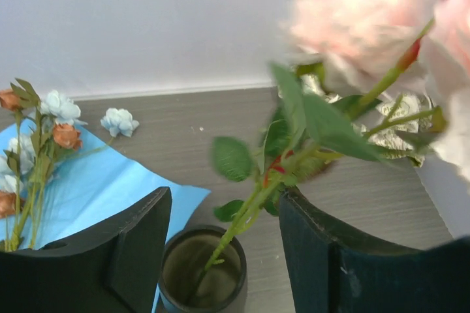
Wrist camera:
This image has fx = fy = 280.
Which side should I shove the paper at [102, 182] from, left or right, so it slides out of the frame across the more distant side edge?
left
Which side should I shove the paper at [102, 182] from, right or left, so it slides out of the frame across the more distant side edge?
left
